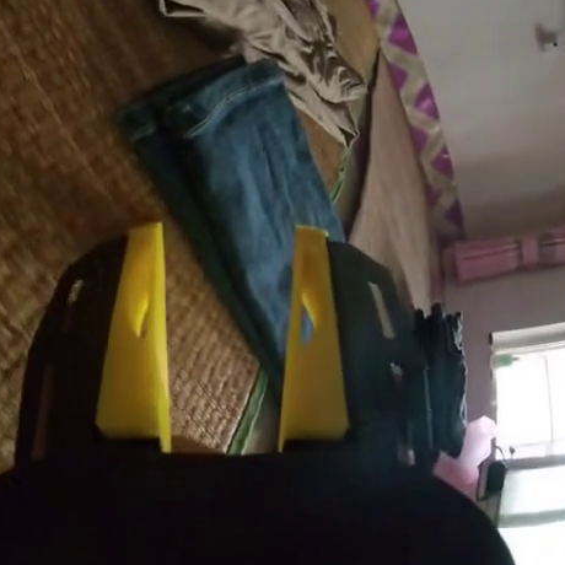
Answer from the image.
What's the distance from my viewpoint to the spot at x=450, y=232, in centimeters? The depth is 229.4 cm.
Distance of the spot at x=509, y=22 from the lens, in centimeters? 123.3 cm, roughly.
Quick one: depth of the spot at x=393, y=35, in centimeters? Approximately 145.0 cm.
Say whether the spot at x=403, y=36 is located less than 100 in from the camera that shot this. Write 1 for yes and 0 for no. 1
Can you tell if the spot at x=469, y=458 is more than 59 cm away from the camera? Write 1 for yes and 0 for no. 1
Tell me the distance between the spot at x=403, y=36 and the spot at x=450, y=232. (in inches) I'd say 52.7 in.
